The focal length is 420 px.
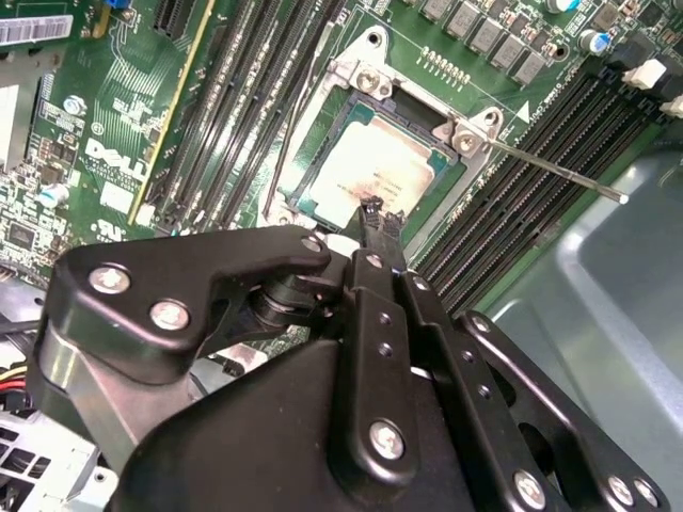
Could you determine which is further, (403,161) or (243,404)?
(403,161)

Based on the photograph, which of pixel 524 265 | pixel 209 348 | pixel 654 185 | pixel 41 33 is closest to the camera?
pixel 209 348

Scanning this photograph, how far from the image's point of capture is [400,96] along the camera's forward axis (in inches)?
6.52

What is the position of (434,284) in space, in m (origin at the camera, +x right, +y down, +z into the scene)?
(0.047, 0.016, 0.209)

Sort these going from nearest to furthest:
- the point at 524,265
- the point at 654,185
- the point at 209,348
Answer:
the point at 209,348 → the point at 654,185 → the point at 524,265

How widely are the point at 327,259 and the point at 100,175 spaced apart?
0.13 metres

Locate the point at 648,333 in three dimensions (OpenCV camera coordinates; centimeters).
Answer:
(10.5, 2.8, 14.3)

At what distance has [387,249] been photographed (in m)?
0.15

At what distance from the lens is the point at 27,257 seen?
21.2 centimetres

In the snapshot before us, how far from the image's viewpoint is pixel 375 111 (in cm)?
16.6

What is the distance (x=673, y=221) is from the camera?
15.5 centimetres

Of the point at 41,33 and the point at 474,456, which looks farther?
the point at 41,33

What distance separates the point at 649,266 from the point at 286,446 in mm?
156

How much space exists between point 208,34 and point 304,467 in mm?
132

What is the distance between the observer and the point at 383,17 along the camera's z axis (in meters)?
0.15

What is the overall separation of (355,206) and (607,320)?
10.7cm

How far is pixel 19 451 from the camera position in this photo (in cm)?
21.8

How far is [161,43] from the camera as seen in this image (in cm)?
15.9

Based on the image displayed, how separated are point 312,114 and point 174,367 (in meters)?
0.13

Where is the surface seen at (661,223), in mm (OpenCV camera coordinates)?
(122, -11, 159)

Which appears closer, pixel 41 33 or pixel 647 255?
pixel 41 33

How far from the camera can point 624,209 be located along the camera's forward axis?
6.99 inches

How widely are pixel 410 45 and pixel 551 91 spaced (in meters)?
0.06
